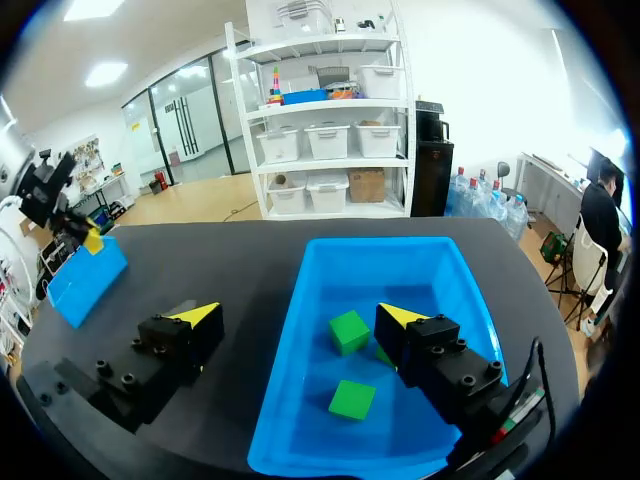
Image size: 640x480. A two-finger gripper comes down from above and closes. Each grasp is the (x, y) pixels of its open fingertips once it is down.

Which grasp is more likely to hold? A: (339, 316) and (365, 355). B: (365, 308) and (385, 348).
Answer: A

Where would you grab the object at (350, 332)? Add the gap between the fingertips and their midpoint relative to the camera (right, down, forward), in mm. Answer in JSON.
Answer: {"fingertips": [[340, 369], [357, 309]], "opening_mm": 73, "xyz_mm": [43, 105, 192]}

